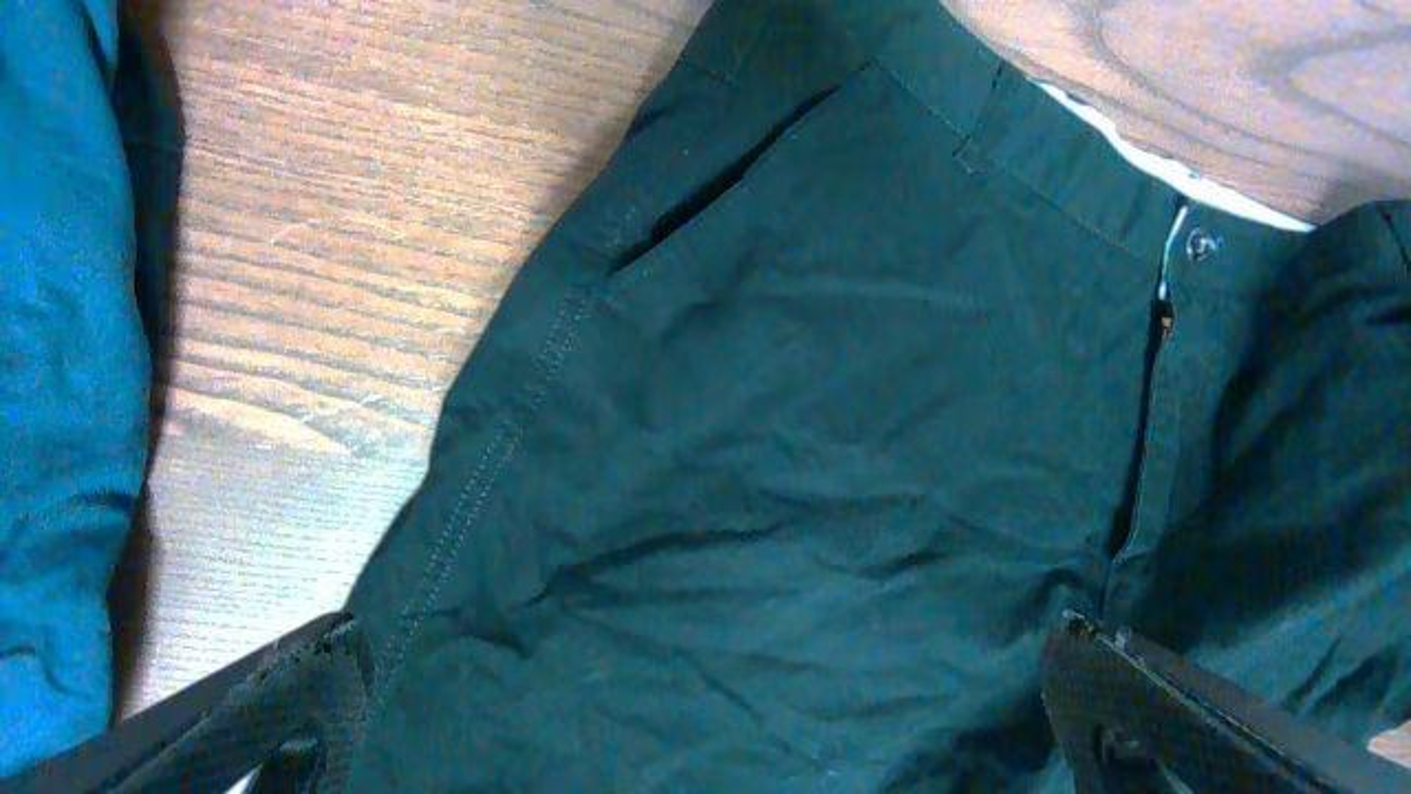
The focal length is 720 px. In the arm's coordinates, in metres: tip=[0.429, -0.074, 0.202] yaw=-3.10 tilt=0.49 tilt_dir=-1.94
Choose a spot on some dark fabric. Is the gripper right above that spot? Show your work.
Dark fabric: pixel (830, 442)
Going straight down, the gripper lands at: (607, 473)
Offset right in the image ≈ 0.098 m
Offset up in the image ≈ 0.012 m
Image right, in the arm's axes = (cos(yaw), sin(yaw)) = (cos(-3.10), sin(-3.10)) = (-0.999, -0.042)
Image up, in the arm's axes = (-sin(yaw), cos(yaw)) = (0.042, -0.999)
Move = offset right · image right + offset up · image up = 0.098 · (-0.999, -0.042) + 0.012 · (0.042, -0.999) = (-0.097, -0.016) m
Goal = tip + move = (0.429, -0.074) + (-0.097, -0.016) = (0.332, -0.090) m
Length of the move = √((-0.097)² + (-0.016)²) = 0.098 m
Lined up (within 0.02 m)? 0.098 ≥ 0.02, so no
